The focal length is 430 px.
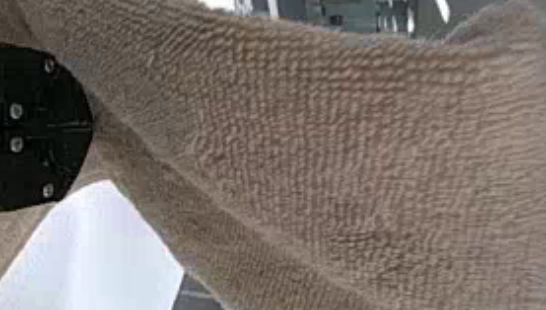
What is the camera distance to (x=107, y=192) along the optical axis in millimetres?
327

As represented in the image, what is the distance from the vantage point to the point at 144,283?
0.384 meters

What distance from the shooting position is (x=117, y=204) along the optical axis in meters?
0.341

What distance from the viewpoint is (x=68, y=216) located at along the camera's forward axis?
0.282 meters

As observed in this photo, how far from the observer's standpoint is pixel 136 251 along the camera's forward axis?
0.371 meters

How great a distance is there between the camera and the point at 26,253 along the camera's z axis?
247mm

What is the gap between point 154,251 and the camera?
403 mm

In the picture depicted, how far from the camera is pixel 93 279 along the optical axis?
310 mm
